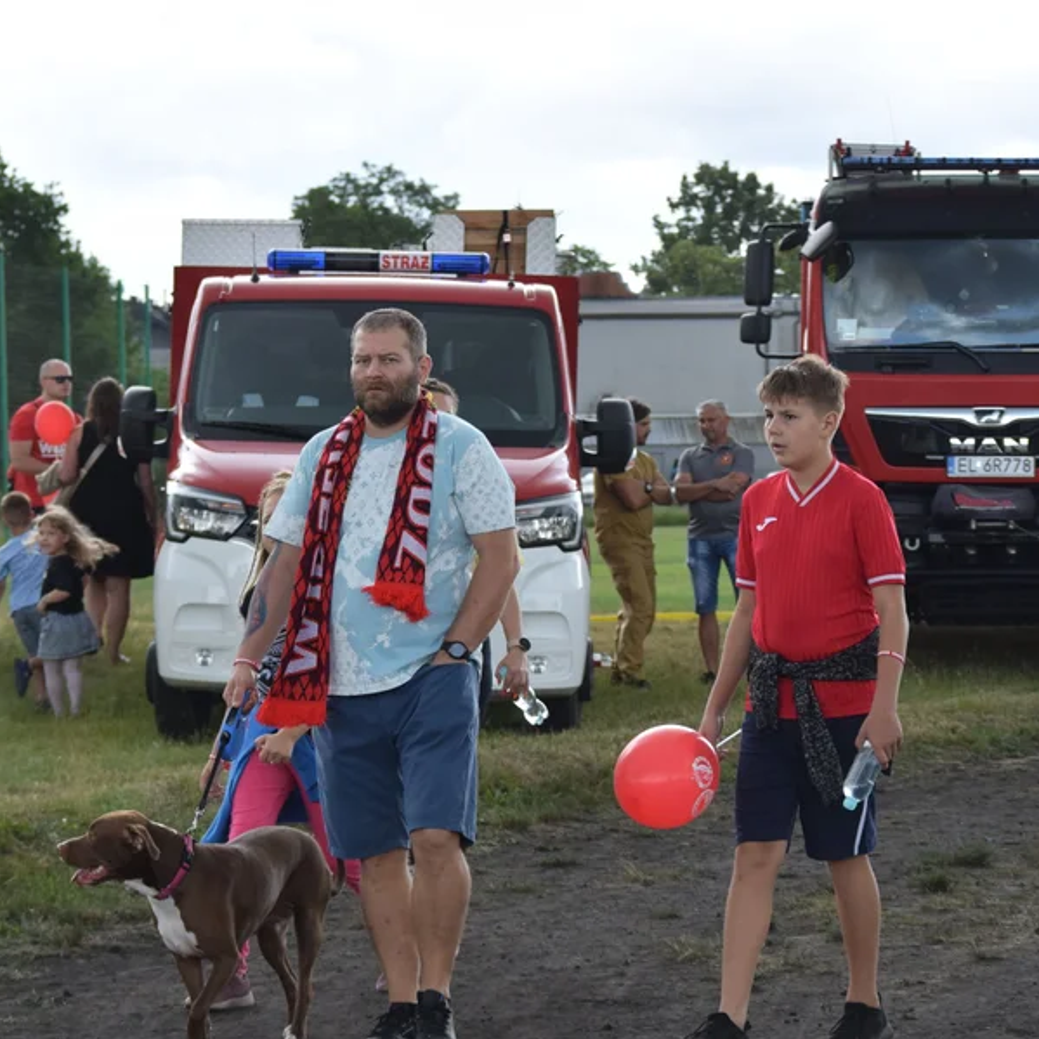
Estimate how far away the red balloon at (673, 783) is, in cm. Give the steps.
Endpoints: (613, 774), (720, 774)
Actual span ≈ 29.2 cm
Span in pixels = 720 − 613 = 107 px
Focal length ≈ 2550 px
Distance = focal length × actual span / span in pixels = 2550 × 29.2 / 107 = 695.9 cm
